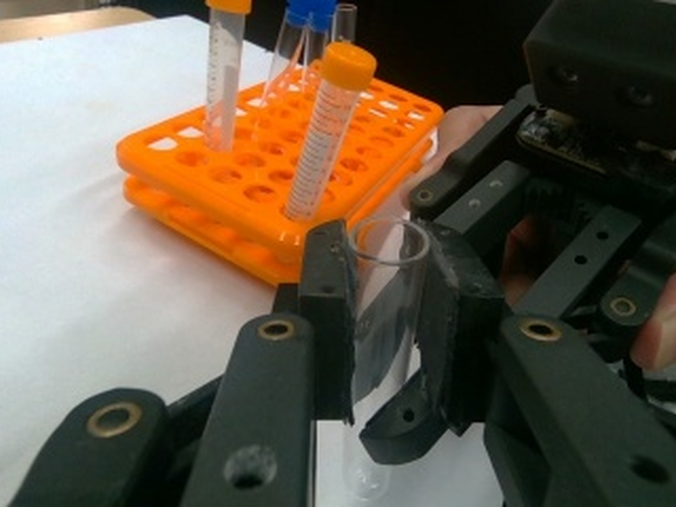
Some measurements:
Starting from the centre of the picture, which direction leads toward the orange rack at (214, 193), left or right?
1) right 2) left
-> 2
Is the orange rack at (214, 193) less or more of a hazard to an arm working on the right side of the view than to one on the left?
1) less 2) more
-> 1
